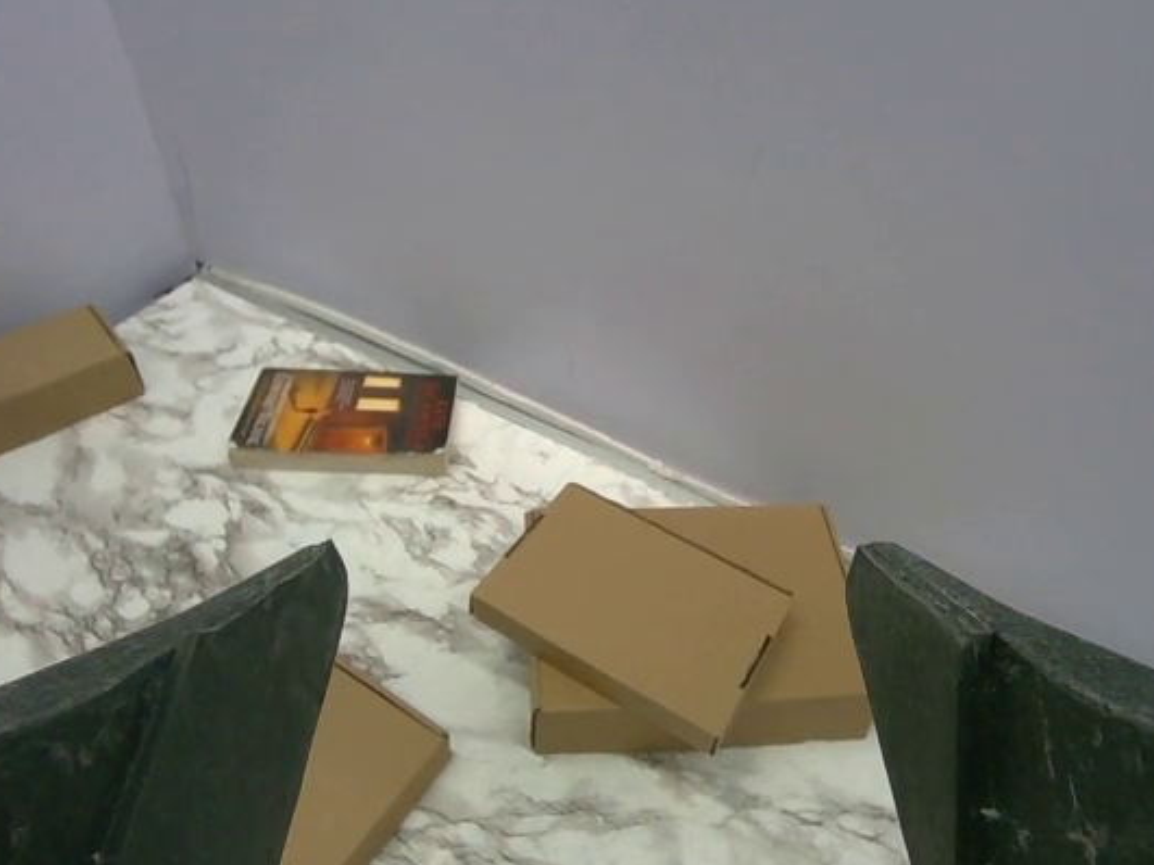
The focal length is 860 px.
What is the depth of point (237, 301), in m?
0.95
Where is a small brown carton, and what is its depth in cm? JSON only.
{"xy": [377, 757], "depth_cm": 58.7}
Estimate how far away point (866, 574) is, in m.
0.14
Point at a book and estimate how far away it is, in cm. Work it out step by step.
Position in the image: (322, 420)
Edges: (239, 417), (447, 425)
Span in pixels = sqrt((447 - 239)^2 + (425 - 417)^2) = 208 px
Physical span ≈ 19.6 cm
Depth = focal length * physical span / span in pixels = 860 * 19.6 / 208 = 81.0 cm
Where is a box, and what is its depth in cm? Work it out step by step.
Position in the image: (676, 644)
Edges: (515, 544), (750, 675)
Span in pixels = sqrt((750 - 515)^2 + (675 - 544)^2) = 269 px
Physical span ≈ 19.7 cm
Depth = focal length * physical span / span in pixels = 860 * 19.7 / 269 = 63.0 cm
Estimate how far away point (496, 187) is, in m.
0.74
